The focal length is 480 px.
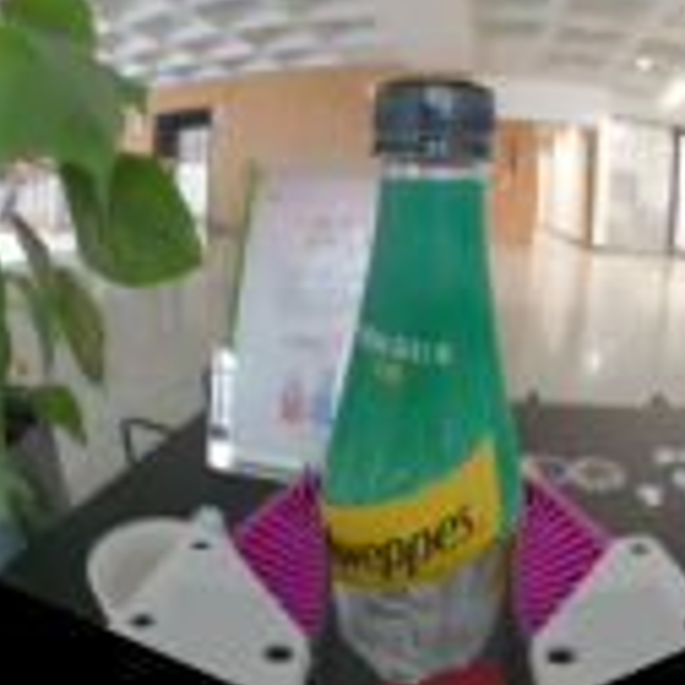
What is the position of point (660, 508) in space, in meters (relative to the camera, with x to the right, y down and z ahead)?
(0.309, 0.181, 0.381)

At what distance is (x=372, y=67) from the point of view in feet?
20.95

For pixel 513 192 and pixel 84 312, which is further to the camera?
pixel 513 192

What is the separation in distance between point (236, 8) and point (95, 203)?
5.87m

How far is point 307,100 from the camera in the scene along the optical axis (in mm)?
6706

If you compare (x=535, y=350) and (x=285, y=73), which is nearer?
(x=535, y=350)

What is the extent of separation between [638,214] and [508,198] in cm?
201.0

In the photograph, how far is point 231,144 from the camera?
7.11 m

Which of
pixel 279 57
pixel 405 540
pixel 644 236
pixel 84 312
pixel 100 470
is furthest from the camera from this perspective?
pixel 279 57

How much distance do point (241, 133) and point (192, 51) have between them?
161.2 cm

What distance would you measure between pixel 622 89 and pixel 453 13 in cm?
322.0

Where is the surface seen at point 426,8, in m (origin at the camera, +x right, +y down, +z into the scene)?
(0.768, -3.502, 4.060)

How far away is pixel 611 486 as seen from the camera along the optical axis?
0.43 meters

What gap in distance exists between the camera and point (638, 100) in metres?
5.32

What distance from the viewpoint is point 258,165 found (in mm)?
507

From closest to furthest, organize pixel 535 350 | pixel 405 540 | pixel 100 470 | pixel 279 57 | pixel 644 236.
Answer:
pixel 405 540, pixel 100 470, pixel 535 350, pixel 644 236, pixel 279 57

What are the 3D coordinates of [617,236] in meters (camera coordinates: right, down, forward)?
(3.897, -1.463, 5.876)

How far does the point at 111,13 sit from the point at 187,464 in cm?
639.5

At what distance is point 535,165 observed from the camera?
639.3 centimetres

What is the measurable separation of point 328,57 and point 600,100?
4.22 m

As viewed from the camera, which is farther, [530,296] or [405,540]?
[530,296]

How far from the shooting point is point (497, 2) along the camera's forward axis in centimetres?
416.2

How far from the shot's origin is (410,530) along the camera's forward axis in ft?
0.33
